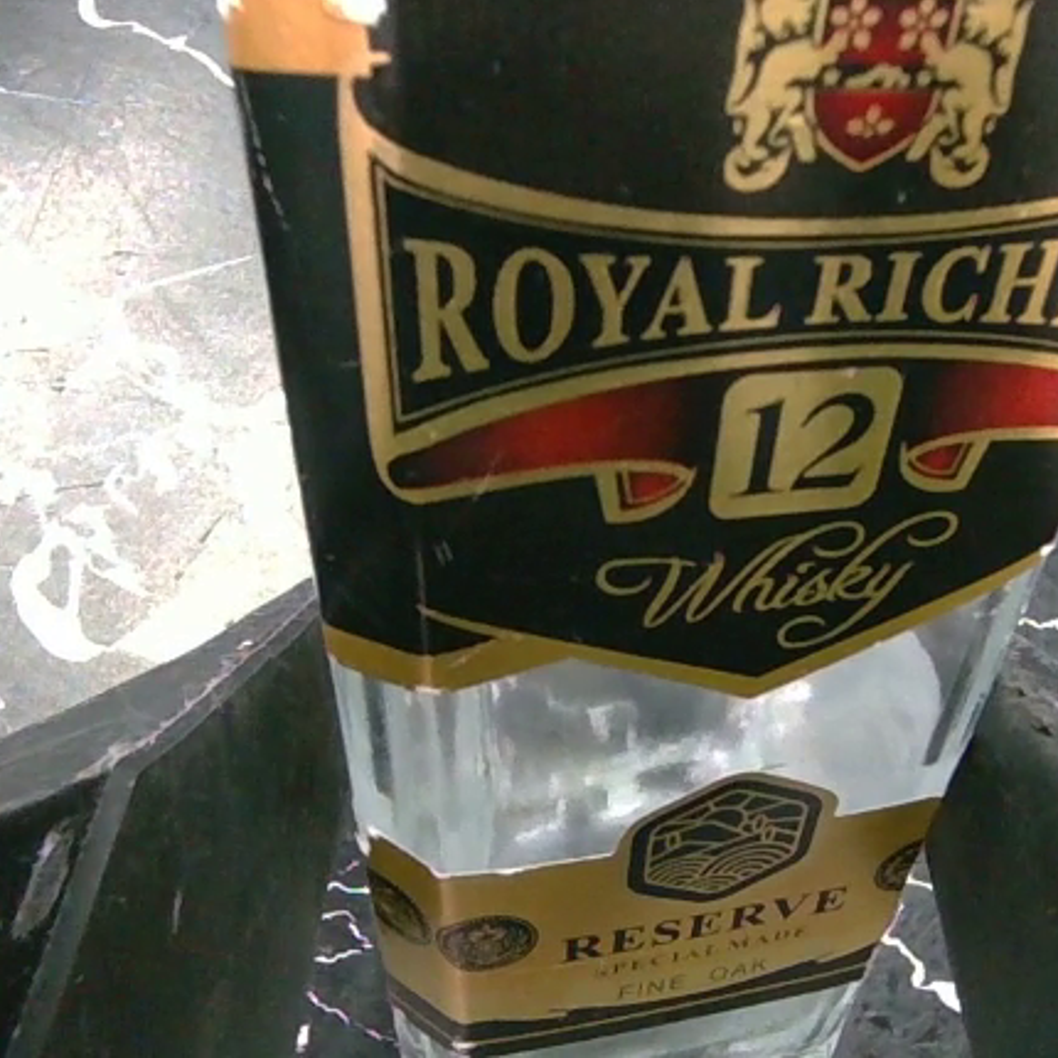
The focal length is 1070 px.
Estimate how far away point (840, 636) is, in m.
0.08
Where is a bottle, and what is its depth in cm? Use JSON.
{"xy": [734, 148], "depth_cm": 5.3}
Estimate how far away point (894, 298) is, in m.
0.06
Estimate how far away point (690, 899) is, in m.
0.09
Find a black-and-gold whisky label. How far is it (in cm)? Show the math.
Location: (729, 916)
Endpoints: (381, 957), (912, 866)
Size in the image = sqrt((912 - 381)**2 + (957 - 866)**2) = 539 px
Physical size ~ 5.1 cm
Distance from the camera = focal length * physical size / size in the image = 1070 * 5.1 / 539 = 10.1 cm
